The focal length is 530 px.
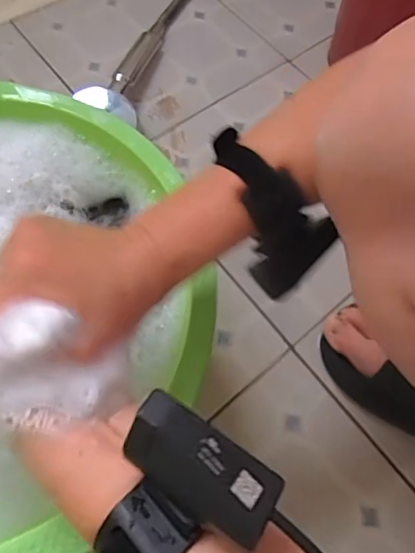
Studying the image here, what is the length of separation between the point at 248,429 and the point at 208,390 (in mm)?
51

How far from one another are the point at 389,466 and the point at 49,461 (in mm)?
383

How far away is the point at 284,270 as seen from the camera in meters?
0.36

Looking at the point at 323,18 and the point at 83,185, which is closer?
the point at 83,185

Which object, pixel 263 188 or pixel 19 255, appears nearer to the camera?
pixel 19 255

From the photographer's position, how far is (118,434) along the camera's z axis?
1.005ft

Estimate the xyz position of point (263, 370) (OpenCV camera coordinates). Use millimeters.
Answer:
(56, 91, 590)

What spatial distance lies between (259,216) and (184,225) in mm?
49

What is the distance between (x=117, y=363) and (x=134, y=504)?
0.07 metres

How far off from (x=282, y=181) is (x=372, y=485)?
1.164 feet

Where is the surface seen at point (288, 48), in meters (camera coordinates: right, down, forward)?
(0.126, -0.350, 0.768)

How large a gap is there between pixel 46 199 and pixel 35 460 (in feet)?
0.81

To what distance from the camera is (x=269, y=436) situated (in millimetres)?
566

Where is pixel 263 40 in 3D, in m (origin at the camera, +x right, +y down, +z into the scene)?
(0.087, -0.365, 0.767)

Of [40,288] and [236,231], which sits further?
[236,231]

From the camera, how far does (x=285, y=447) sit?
1.850 feet

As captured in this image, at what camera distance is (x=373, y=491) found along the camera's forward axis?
0.56m

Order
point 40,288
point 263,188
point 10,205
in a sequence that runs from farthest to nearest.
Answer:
1. point 10,205
2. point 263,188
3. point 40,288

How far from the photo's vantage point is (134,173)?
484mm

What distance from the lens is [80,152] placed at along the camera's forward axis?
1.543 ft

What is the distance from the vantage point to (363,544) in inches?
21.46

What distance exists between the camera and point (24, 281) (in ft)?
0.92

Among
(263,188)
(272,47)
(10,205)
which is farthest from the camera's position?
(272,47)
